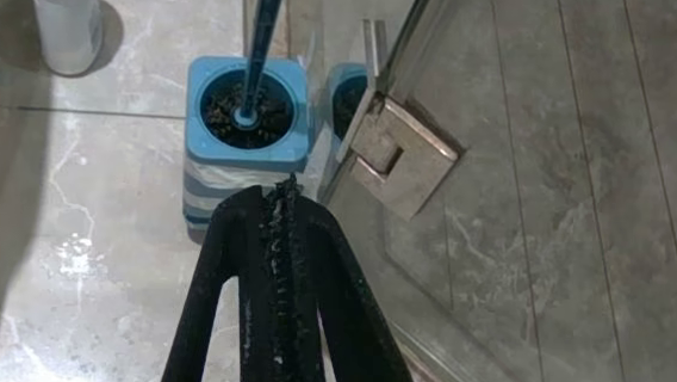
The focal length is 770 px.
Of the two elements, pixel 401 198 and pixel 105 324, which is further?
pixel 105 324

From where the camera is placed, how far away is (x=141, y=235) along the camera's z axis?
2.467ft

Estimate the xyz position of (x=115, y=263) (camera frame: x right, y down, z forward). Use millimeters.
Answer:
(-220, 70, 731)

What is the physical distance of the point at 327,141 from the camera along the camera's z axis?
1.954 feet

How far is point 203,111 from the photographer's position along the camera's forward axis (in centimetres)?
64.3

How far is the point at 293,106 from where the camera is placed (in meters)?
0.65

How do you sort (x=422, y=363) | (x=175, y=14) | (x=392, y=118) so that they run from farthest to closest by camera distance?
(x=175, y=14) > (x=422, y=363) > (x=392, y=118)

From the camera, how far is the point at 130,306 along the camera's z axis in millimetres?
716

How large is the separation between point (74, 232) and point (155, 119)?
15.6 centimetres

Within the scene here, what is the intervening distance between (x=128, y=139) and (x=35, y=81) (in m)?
0.12

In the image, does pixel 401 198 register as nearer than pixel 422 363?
Yes

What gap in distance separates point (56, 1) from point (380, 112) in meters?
0.39

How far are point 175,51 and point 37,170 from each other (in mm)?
212

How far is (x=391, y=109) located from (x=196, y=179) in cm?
22.9

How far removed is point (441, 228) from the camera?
537 mm

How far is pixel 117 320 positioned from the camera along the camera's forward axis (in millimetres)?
706

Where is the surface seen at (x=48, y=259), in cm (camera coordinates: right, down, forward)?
(-28.3, 6.6, 71.4)

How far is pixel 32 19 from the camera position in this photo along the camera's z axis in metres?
0.83

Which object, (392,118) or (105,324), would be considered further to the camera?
(105,324)

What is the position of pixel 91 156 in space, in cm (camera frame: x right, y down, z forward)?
(-25.7, -3.6, 77.5)

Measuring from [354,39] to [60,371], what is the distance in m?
0.40

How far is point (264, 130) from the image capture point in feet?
2.11

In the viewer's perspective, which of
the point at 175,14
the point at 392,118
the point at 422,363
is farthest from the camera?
the point at 175,14
